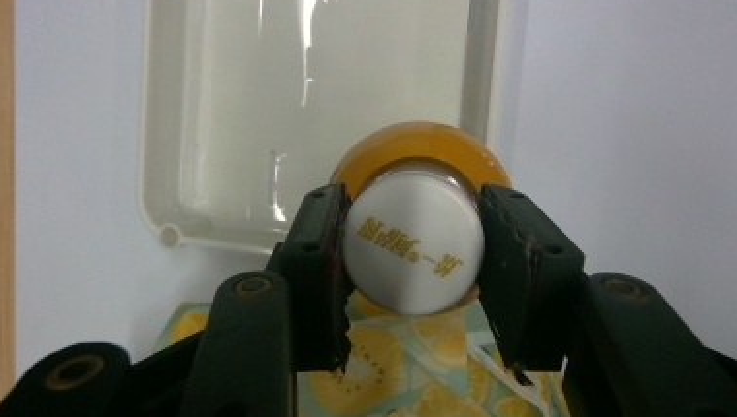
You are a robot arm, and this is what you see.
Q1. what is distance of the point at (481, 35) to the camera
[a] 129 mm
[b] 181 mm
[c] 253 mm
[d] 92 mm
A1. c

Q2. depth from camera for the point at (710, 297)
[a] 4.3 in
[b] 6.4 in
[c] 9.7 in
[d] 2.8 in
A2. c

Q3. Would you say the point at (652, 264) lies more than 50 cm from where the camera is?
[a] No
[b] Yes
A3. a

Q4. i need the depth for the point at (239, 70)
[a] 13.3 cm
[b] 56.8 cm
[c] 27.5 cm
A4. c

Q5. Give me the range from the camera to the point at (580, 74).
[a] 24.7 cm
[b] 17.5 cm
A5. a

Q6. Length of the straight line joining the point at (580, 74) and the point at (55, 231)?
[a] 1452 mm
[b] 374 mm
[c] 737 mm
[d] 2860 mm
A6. b

